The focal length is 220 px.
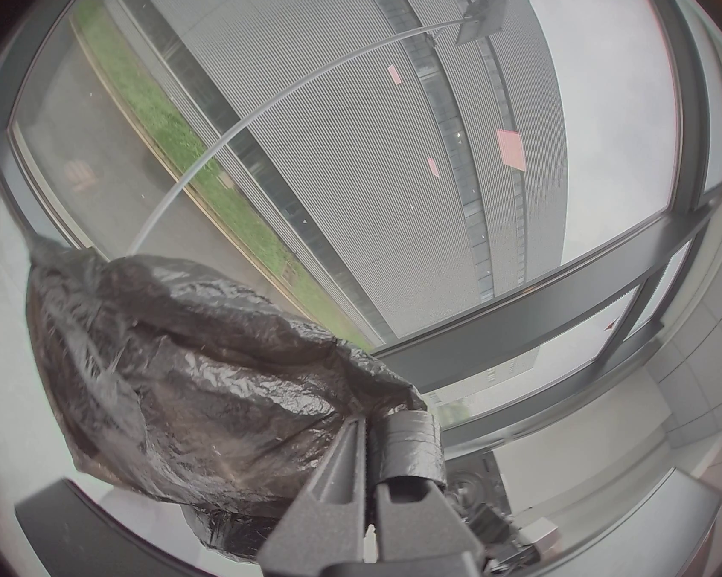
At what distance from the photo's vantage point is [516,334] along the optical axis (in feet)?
1.833

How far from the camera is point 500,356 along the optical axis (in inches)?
21.37

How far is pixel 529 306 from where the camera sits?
0.575m

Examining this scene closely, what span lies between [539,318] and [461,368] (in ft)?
1.034

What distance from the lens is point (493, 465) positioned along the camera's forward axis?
4.486 feet

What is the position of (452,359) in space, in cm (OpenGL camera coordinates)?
(25.7, -19.8, -56.8)

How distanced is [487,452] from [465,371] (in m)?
1.731

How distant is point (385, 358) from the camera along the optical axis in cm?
65.9

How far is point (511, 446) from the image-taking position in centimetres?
143.6

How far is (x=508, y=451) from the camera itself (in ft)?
4.667

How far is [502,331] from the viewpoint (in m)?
0.572

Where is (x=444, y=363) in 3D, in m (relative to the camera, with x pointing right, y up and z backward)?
(0.233, -0.209, -0.567)

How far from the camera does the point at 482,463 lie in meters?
1.411

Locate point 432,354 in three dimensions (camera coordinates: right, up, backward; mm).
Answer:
(205, -188, -599)
